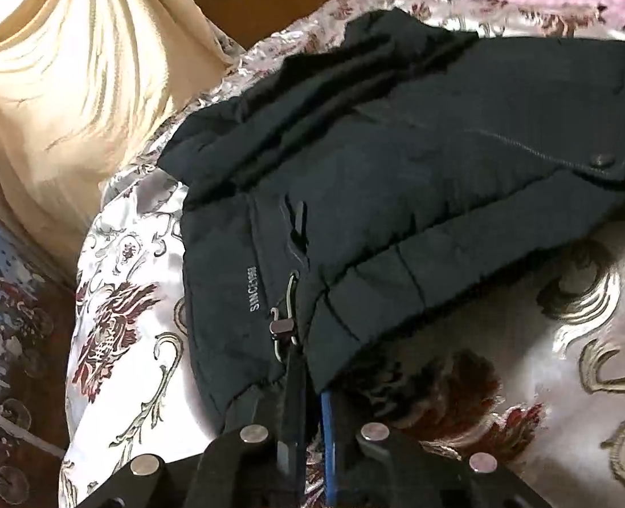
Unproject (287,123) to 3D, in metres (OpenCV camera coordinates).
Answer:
(-0.030, -0.156, 0.399)

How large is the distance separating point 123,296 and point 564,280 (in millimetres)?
411

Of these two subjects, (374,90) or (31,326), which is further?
(31,326)

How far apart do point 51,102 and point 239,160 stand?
51.14 inches

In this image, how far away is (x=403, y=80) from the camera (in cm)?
40.3

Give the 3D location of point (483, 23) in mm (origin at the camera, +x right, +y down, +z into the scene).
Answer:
(304, -420, 475)

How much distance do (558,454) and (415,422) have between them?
2.75 inches

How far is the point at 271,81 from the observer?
1.444ft

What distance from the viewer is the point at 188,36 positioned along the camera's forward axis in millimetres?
1387

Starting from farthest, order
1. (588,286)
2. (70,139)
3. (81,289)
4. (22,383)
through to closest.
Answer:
1. (70,139)
2. (22,383)
3. (81,289)
4. (588,286)

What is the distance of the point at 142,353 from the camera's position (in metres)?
0.248

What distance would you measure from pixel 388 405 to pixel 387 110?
11.78 inches

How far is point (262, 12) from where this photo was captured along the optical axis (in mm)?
1486

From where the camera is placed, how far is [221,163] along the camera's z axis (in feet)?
1.353

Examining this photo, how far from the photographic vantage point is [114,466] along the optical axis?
0.591 feet

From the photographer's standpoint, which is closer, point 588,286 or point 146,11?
point 588,286

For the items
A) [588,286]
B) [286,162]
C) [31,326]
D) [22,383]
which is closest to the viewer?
[588,286]

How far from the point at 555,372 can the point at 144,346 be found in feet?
0.916

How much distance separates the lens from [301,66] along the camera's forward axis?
43.4 centimetres

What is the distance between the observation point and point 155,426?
19.1 cm

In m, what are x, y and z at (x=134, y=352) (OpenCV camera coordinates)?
(-0.146, 0.079, 0.254)

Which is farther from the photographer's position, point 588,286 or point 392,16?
point 392,16
